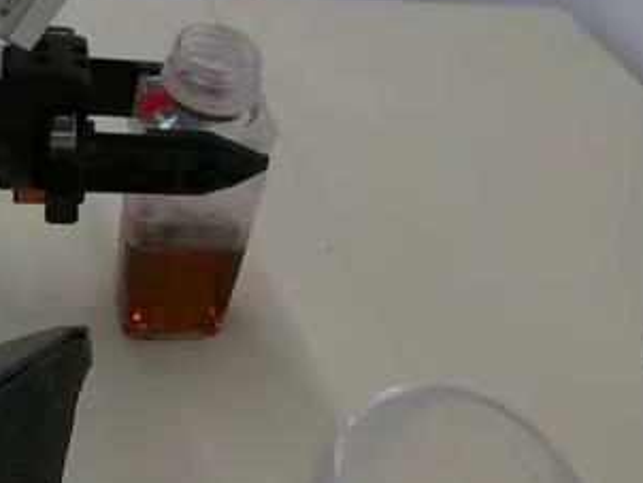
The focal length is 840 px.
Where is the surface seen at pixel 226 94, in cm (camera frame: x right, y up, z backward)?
(-3.8, 5.8, -33.9)

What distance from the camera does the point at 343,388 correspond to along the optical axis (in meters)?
0.41

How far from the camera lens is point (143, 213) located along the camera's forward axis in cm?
35.1

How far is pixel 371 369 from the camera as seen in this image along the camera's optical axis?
423 millimetres

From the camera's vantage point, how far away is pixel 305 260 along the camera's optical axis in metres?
0.48

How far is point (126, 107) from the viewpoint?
1.264 ft

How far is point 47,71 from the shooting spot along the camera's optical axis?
315mm

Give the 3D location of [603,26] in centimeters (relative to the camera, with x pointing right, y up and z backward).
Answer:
(26.8, 20.4, -81.5)

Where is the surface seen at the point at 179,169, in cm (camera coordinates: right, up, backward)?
(-5.6, 2.8, -33.2)

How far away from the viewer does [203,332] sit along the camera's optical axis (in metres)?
0.41

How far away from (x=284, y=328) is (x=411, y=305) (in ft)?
0.26

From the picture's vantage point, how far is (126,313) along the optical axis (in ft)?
1.29

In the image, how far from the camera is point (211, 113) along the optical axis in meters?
0.34
